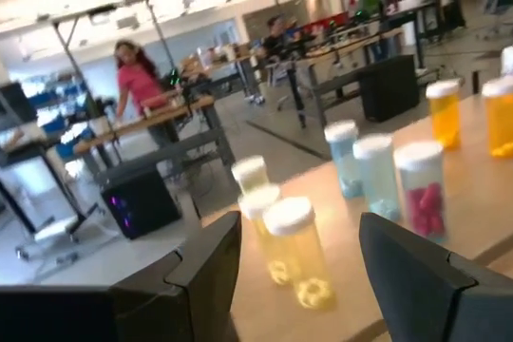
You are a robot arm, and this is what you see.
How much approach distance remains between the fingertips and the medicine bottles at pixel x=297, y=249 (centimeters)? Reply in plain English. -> Around 4.5 cm forward.
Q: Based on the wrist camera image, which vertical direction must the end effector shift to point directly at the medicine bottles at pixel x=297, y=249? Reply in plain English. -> Down, in the image.
